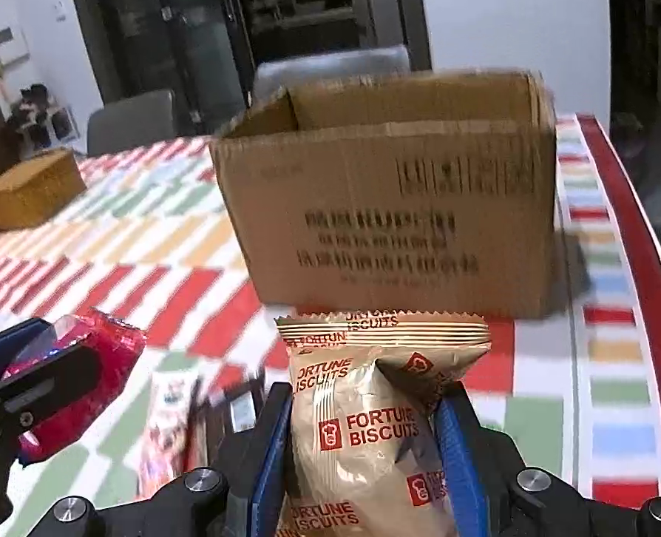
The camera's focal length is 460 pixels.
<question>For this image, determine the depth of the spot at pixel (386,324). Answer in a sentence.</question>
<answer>Relative to the camera, the spot at pixel (386,324) sits at a depth of 12 centimeters.</answer>
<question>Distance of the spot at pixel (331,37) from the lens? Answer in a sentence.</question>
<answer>The camera depth at the spot at pixel (331,37) is 334 centimeters.</answer>
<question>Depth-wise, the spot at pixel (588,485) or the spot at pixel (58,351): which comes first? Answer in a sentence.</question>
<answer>Of the spot at pixel (588,485) and the spot at pixel (58,351), the camera is closer to the spot at pixel (58,351).</answer>
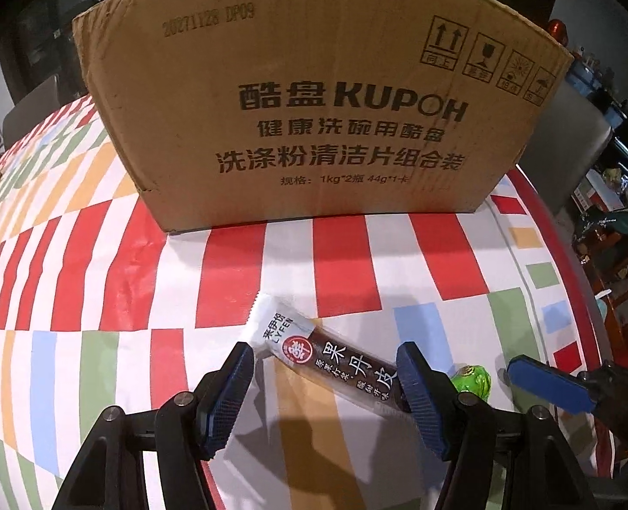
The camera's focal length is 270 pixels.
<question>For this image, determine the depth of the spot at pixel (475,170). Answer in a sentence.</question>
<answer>Relative to the camera, the spot at pixel (475,170) sits at a depth of 14 centimeters.</answer>
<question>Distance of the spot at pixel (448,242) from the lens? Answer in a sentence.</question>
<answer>The camera depth at the spot at pixel (448,242) is 17 centimeters.</answer>
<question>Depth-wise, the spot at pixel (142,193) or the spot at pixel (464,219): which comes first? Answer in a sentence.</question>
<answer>Of the spot at pixel (142,193) and the spot at pixel (464,219), the camera is closer to the spot at pixel (142,193).</answer>
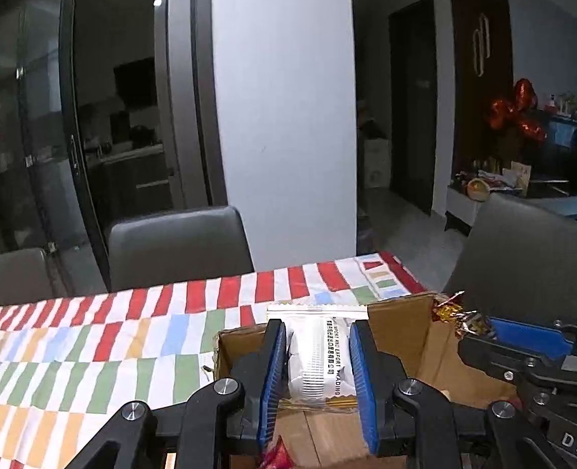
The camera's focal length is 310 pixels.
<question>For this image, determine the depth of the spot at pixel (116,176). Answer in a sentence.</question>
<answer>Relative to the camera, the spot at pixel (116,176) sits at a depth of 309 centimeters.</answer>
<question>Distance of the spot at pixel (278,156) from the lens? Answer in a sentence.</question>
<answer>The camera depth at the spot at pixel (278,156) is 133 centimeters.</answer>
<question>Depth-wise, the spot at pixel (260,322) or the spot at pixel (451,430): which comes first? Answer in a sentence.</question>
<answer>Of the spot at pixel (260,322) and the spot at pixel (451,430), the camera is closer to the spot at pixel (451,430).</answer>
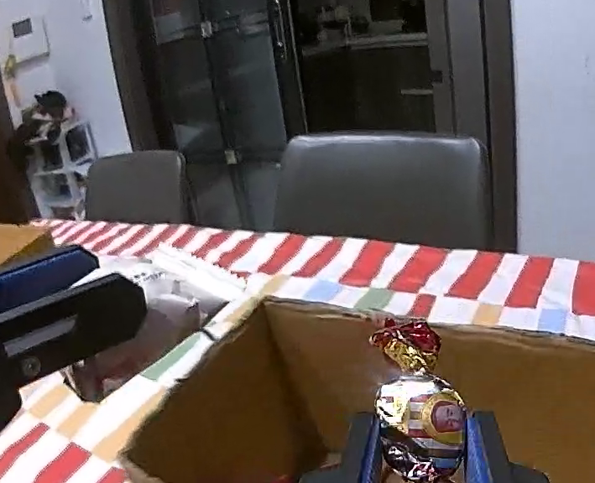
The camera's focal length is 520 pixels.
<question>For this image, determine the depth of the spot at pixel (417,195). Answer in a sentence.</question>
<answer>Relative to the camera, the spot at pixel (417,195) sits at a depth of 77 centimeters.</answer>
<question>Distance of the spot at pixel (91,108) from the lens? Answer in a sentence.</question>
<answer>The camera depth at the spot at pixel (91,108) is 221 centimeters.</answer>
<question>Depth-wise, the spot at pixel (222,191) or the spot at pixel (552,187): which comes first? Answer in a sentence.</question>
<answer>Of the spot at pixel (222,191) and the spot at pixel (552,187), the camera is closer to the spot at pixel (552,187).</answer>
